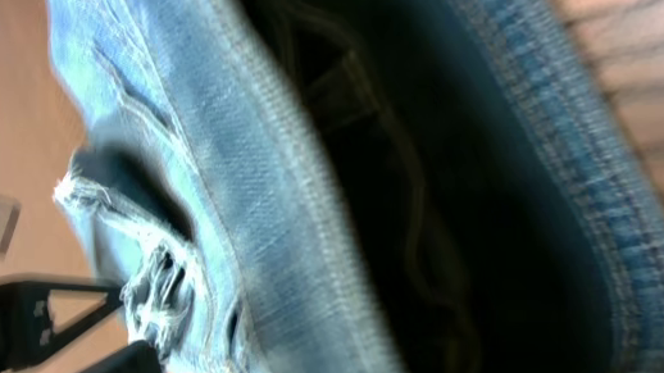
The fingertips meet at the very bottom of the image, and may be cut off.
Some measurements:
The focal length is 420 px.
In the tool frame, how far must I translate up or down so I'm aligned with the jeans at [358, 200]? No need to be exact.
Up 3 centimeters.
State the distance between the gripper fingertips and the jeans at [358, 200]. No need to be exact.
4 centimeters.
